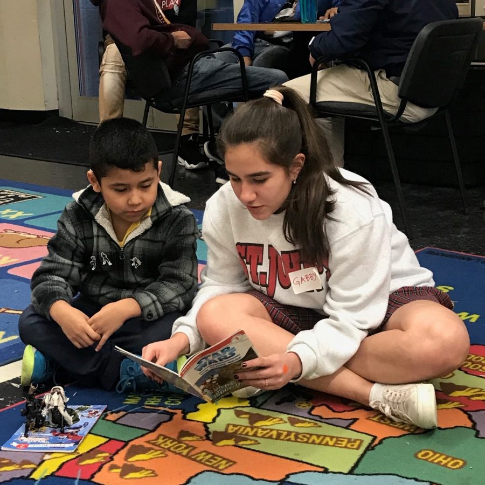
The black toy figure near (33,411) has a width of four centimetres.
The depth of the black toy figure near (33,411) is two hundred two centimetres.
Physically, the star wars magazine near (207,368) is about twenty-four centimetres in length.
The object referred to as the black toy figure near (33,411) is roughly nine centimetres long.
